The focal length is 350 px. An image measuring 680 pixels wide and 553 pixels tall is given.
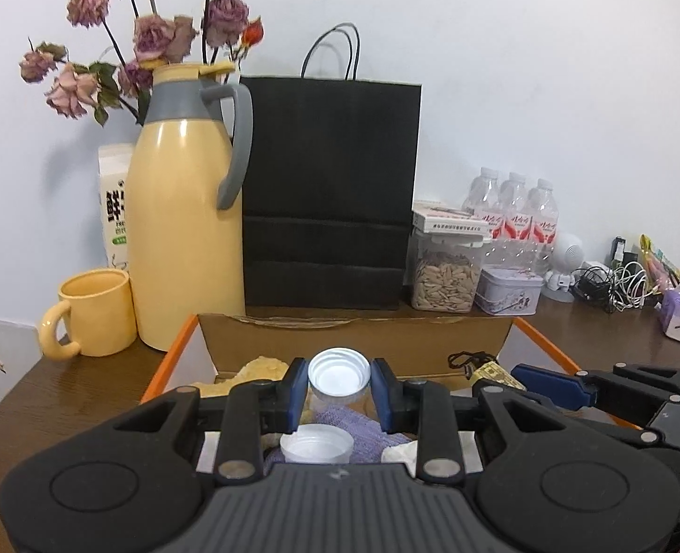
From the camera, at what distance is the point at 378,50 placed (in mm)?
498

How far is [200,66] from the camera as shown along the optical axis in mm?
291

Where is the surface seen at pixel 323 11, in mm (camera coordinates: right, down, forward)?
(-29, -444, 466)

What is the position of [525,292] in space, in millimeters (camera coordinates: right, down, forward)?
(299, 25, 512)

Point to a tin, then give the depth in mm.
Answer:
(509, 291), 506 mm

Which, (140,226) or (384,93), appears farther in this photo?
(384,93)

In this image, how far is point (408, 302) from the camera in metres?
0.55

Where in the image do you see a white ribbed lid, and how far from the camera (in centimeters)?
(339, 374), 14.7 centimeters

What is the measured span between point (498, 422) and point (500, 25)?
2.298 ft

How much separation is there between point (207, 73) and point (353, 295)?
352 mm

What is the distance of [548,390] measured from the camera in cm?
16.4

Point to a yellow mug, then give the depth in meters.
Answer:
(92,315), 0.310 meters

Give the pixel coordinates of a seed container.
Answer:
[446,272]

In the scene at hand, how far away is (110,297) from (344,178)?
1.083 feet

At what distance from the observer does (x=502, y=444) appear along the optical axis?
66mm

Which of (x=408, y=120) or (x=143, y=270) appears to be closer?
(x=143, y=270)

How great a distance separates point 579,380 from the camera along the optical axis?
0.481ft

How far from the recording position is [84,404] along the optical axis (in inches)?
9.91

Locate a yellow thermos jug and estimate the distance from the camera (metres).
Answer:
[188,211], 0.319 metres

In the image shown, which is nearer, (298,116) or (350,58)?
(298,116)

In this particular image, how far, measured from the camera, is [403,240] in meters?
0.49

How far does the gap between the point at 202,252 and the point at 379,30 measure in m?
0.47

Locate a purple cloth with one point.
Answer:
(343, 425)
